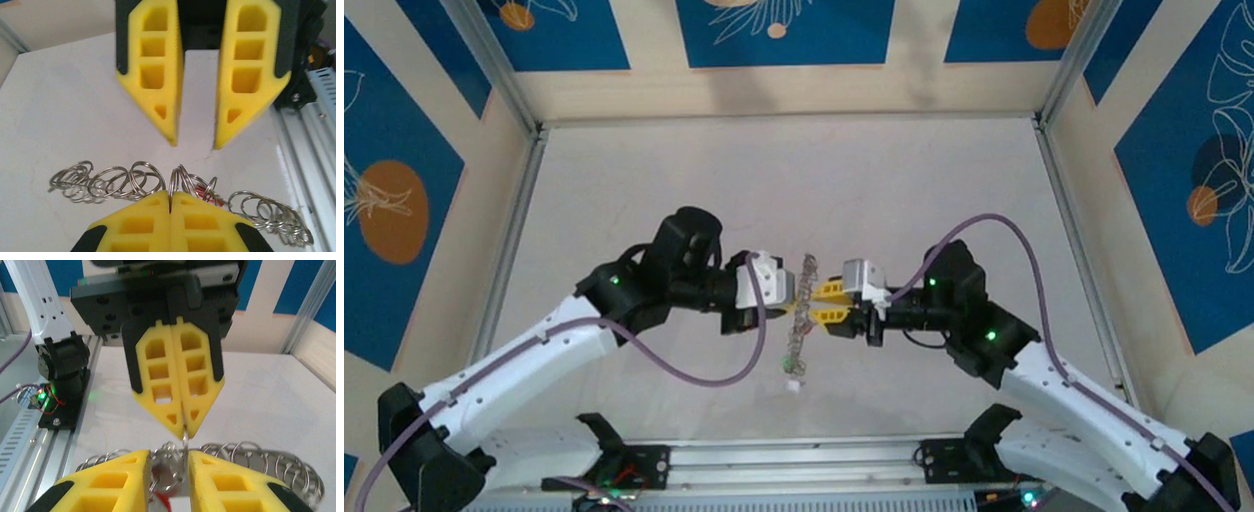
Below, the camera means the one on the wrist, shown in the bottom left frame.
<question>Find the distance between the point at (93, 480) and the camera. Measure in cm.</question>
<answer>6.6</answer>
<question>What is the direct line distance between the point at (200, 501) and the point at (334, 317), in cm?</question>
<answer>84.2</answer>
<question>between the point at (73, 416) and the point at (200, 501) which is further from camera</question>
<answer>point at (73, 416)</answer>
